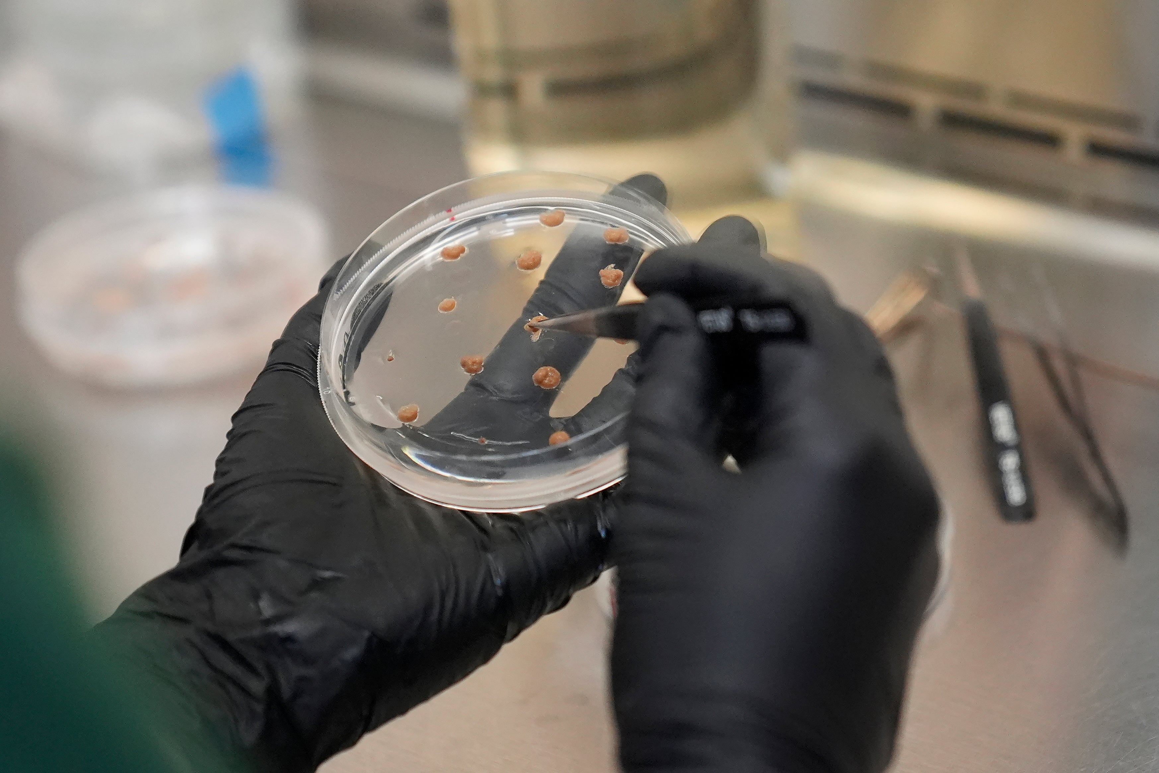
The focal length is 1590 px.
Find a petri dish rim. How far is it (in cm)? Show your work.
Location: (432, 234)
Opposite edges: (457, 505), (498, 175)
Size in pixels = sqrt((498 - 457)^2 + (505 - 175)^2) = 333 px
Physical size: about 8.0 cm
Distance from the camera = focal length * physical size / size in pixels = 1590 * 8.0 / 333 = 38.2 cm
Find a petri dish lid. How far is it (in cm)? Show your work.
Location: (479, 346)
Opposite edges: (392, 481), (604, 182)
Size in pixels = sqrt((604 - 392)^2 + (481 - 182)^2) = 367 px
Physical size: about 8.7 cm
Distance from the camera = focal length * physical size / size in pixels = 1590 * 8.7 / 367 = 37.7 cm
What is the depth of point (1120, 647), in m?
0.367
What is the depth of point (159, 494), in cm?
43.6
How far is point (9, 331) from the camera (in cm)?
49.8
